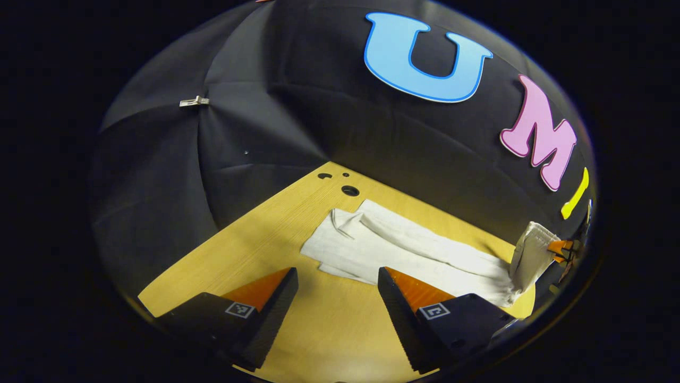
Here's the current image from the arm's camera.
Q1. How much further away from here is pixel 291,199 than pixel 207,249 in millimetres? No need to be exact.
A1. 179mm

Q2. How much further away from here is pixel 269,138 than pixel 465,275 in millimetres? No need to be exact.
A2. 243mm

Q3. How much further away from here is pixel 452,191 than pixel 348,82 in millimetres? No need to be exact.
A3. 100mm

Q4. Q: distance between pixel 291,199 and pixel 231,125 in millimetres? No need to be exact.
A4. 371mm

Q5. Depth of pixel 231,125 from the viewer in millimetres? No need to be exact.
A5. 439mm

Q6. I'm wondering how far pixel 269,138 is from pixel 465,275. I need it in millimetres. No need to be exact.
A6. 759mm

